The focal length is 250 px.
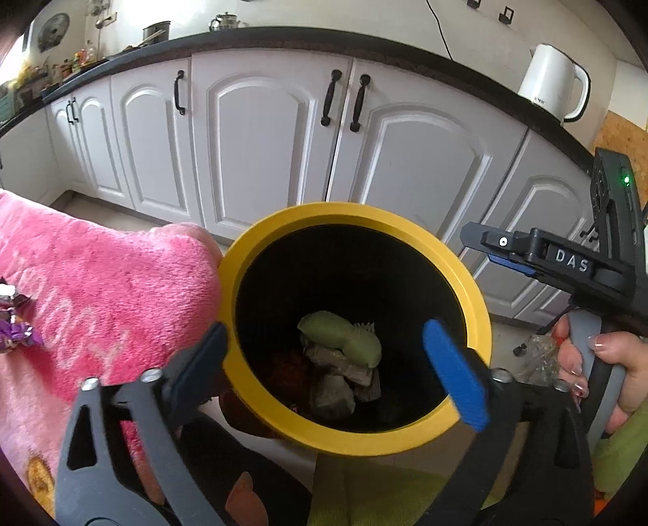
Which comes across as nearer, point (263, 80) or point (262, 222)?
point (262, 222)

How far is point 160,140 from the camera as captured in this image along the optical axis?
57.8 cm

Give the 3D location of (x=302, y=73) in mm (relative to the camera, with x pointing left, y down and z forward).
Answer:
(44, -378, 408)

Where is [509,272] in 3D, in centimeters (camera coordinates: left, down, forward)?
(-57.0, 4.4, 61.2)

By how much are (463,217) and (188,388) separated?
0.64 meters

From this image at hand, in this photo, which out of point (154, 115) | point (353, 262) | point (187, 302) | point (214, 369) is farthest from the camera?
point (154, 115)

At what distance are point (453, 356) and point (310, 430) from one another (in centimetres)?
10.6

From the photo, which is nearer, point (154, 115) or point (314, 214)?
point (314, 214)

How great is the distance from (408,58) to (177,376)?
527mm

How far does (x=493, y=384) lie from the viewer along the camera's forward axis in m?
0.06

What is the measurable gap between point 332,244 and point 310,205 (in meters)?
0.06

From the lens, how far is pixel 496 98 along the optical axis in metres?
0.32

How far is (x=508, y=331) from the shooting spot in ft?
2.59

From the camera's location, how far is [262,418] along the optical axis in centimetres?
13.3

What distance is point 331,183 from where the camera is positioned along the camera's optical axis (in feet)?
1.90

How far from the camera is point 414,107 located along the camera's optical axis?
0.41 metres

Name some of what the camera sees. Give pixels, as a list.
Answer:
- pink blanket [101, 291]
- white kettle [555, 81]

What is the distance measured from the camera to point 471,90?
1.104ft
